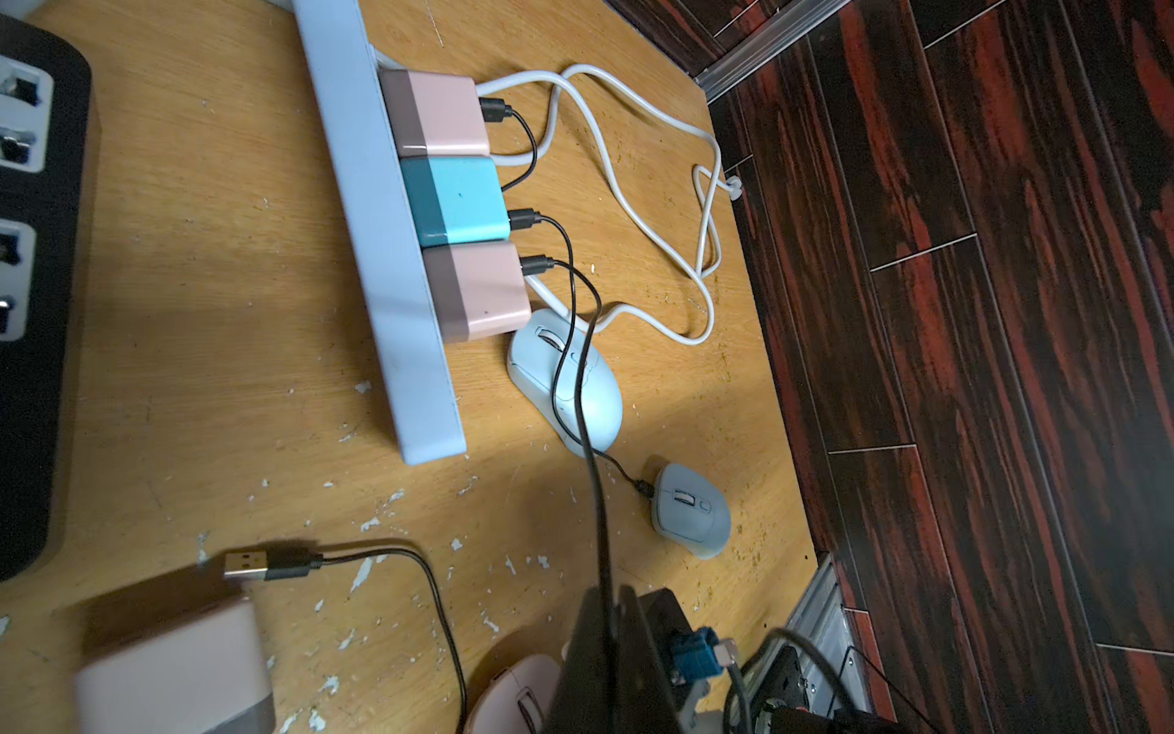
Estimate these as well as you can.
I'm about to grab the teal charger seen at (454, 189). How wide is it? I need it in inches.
1.7
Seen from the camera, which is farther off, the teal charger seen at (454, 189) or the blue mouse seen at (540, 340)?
blue mouse
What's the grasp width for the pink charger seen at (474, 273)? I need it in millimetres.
45
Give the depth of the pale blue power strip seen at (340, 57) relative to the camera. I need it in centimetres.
18.0
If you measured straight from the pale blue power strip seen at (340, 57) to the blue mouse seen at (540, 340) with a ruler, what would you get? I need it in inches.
6.2
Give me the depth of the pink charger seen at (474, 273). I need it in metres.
0.201
